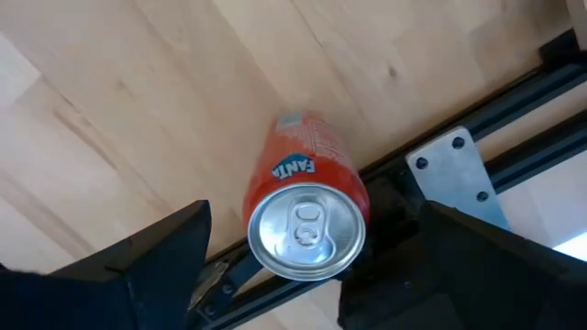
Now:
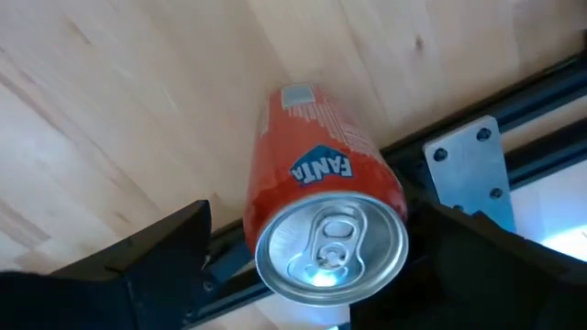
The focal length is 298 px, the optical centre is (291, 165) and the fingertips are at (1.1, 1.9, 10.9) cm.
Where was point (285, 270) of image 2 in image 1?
[273, 250]
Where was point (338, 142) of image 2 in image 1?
[309, 150]
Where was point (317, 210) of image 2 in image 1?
[290, 198]
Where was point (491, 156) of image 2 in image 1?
[469, 162]
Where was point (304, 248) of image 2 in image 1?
[285, 230]
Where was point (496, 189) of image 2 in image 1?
[481, 192]
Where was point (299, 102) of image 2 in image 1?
[289, 125]
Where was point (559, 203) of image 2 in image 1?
[554, 205]
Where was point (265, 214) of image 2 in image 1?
[253, 204]
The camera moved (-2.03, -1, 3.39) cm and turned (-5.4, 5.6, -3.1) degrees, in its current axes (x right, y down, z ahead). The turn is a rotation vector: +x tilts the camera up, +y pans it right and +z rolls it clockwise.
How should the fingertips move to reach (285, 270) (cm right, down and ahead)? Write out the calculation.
In image 1: (273, 250)
Lens distortion: small
Corrected for the turn = (273, 250) rotated by (5.4, -5.6, 3.1) degrees = (240, 219)
Parallax in y = 219 - 270 = -51 px
Pixels from centre = 219 - 165 = 54 px
Depth = (focal length * move down - pixels from centre * move ahead) / parallax = (298 * (-1) - 54 * 3.39) / (-51) = (-298 - 183.06) / (-51) = -481.06 / (-51) = 9.4 cm
Right of the camera = (x - centre x) * depth / focal length = (285 - 291) * 9.4 / 298 = -0.2 cm
Down from the camera = (y - centre y) * depth / focal length = (270 - 165) * 9.4 / 298 = 3.3 cm
Offset = (right, down, depth) - fingertips = (-0.2, 3.3, 9.4) - (1.1, 1.9, 10.9) = (-1.3, 1.4, -1.5) cm
Is that point where the fingertips would close? yes
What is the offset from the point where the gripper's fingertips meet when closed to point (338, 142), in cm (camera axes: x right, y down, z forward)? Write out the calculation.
In image 1: (309, 150)
Lens distortion: small
Corrected for the turn = (309, 150) rotated by (5.4, -5.6, 3.1) degrees = (281, 122)
Parallax in x = 281 - 338 = -57 px
Pixels from centre = 281 - 291 = -10 px
Depth = (focal length * move right - pixels from centre * move ahead) / parallax = (298 * (-2.03) - (-10) * 3.39) / (-57) = (-604.94 - (-33.9)) / (-57) = -571.04 / (-57) = 10.0 cm
Right of the camera = (x - centre x) * depth / focal length = (338 - 291) * 10.0 / 298 = 1.6 cm
Down from the camera = (y - centre y) * depth / focal length = (142 - 165) * 10.0 / 298 = -0.8 cm
Offset = (right, down, depth) - fingertips = (1.6, -0.8, 10.0) - (1.1, 1.9, 10.9) = (0.5, -2.7, -0.9) cm
Is that point where the fingertips would close? no
